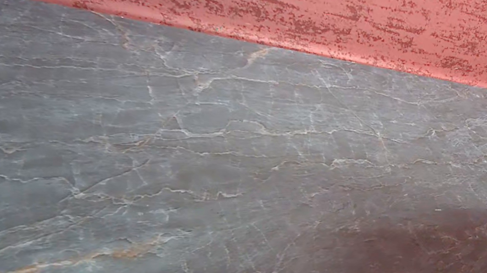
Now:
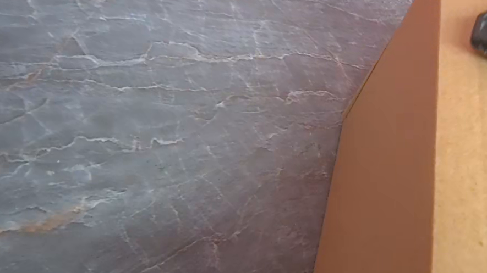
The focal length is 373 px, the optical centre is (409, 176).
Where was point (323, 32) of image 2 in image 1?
[368, 113]
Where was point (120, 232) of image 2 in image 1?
[182, 263]
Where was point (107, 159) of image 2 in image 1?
[182, 205]
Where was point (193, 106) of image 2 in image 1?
[254, 169]
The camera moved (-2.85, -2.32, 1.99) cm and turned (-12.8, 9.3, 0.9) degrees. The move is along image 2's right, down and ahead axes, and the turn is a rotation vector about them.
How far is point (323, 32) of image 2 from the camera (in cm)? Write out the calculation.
Match in image 1: (368, 113)
Lens distortion: small, but non-square pixels can throw off triangulation
Estimated depth ≈ 34.0 cm
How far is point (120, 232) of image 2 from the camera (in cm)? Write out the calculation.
Match in image 1: (182, 263)
Lens distortion: small, but non-square pixels can throw off triangulation
Estimated depth ≈ 19.1 cm
